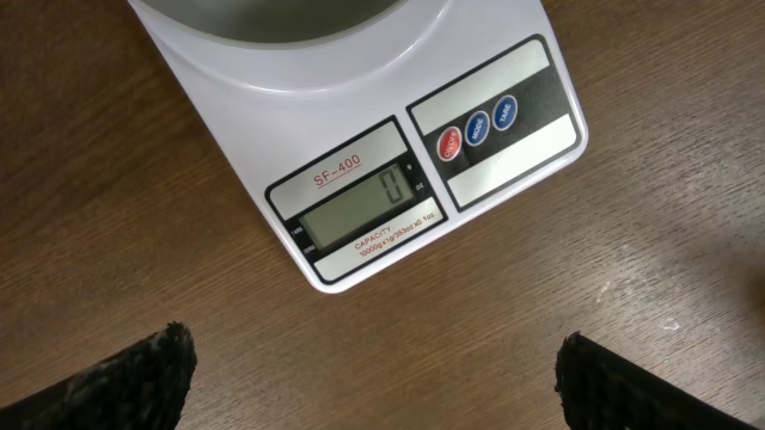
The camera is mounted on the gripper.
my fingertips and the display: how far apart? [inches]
3.8

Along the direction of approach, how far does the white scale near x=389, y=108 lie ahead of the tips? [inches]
4.0

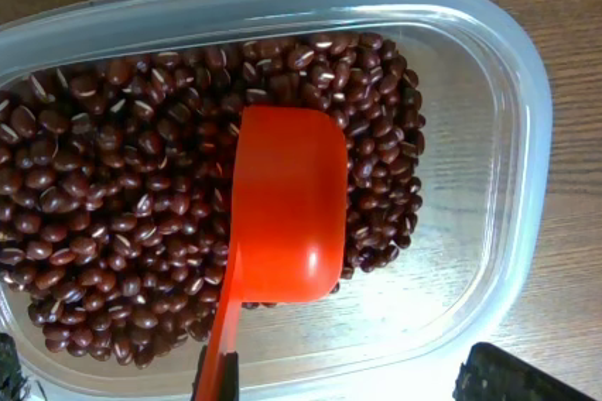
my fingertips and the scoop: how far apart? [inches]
1.7

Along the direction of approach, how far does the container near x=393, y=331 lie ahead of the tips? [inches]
4.3

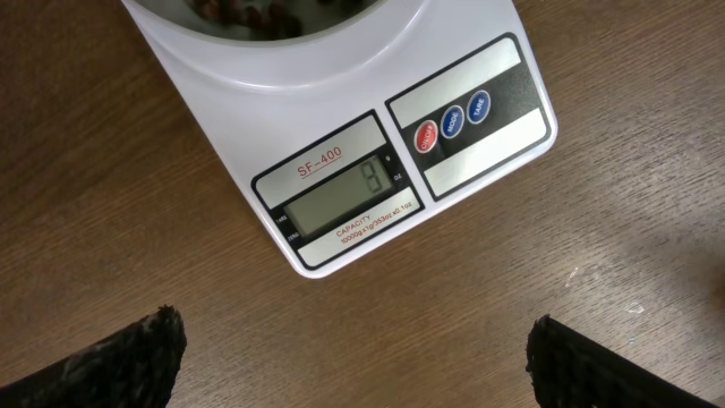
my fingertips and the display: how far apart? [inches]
3.8

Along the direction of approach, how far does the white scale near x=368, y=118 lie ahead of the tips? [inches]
4.0

